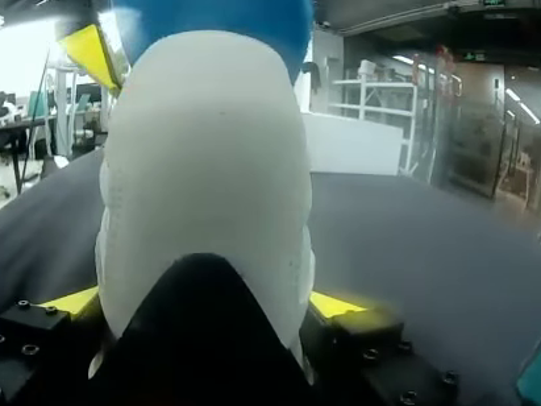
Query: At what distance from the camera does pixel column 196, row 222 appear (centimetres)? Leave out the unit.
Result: 6.5
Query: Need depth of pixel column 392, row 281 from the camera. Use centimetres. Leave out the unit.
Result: 18.3
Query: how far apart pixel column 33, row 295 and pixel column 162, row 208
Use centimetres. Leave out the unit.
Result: 12.4
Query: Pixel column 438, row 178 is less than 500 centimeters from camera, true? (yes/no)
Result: yes
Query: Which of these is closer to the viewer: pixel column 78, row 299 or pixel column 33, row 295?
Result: pixel column 78, row 299
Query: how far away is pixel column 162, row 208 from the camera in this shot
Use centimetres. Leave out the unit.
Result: 6.3
